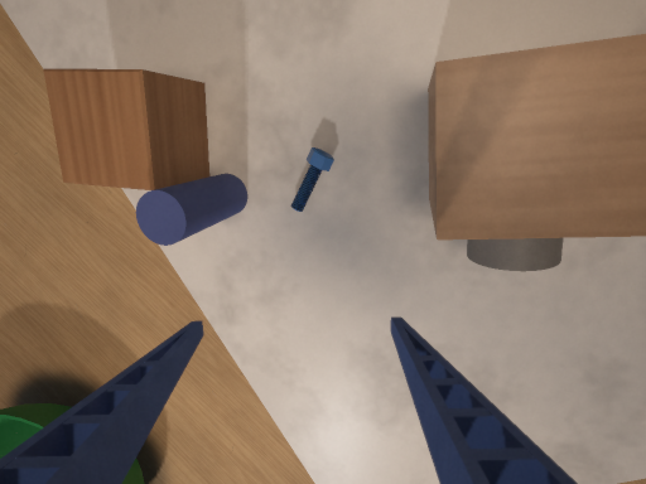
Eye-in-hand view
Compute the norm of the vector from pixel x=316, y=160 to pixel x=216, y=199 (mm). Approximately 56 millimetres.
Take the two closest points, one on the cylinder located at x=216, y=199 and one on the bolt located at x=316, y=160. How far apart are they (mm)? Approximately 30 millimetres.
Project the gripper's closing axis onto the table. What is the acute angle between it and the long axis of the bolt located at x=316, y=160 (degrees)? Approximately 62°.
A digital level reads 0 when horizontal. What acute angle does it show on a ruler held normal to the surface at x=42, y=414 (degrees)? Approximately 23°.
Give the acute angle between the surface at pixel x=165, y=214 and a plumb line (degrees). Approximately 90°.
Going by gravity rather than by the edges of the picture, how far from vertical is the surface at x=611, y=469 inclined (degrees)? Approximately 90°.
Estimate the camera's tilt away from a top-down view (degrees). Approximately 22°.
